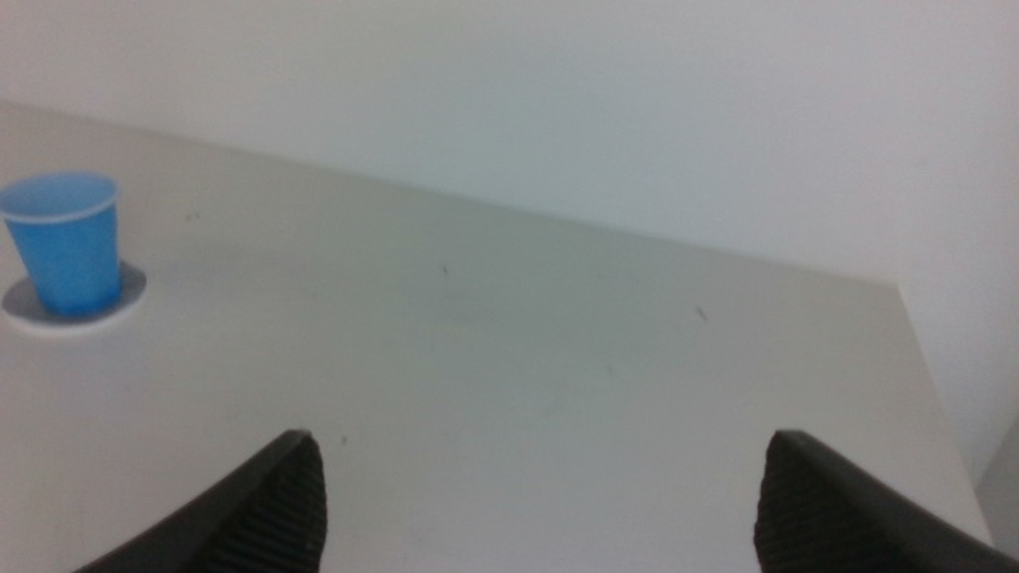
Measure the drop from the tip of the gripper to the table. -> roughly 20.8cm
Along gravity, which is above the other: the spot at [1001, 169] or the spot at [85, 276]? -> the spot at [1001, 169]
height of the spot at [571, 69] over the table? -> roughly 13.9cm
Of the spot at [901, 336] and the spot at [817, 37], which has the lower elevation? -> the spot at [901, 336]
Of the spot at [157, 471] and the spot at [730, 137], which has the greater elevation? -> the spot at [730, 137]
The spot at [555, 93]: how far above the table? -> roughly 11.6cm
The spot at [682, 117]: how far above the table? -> roughly 11.5cm
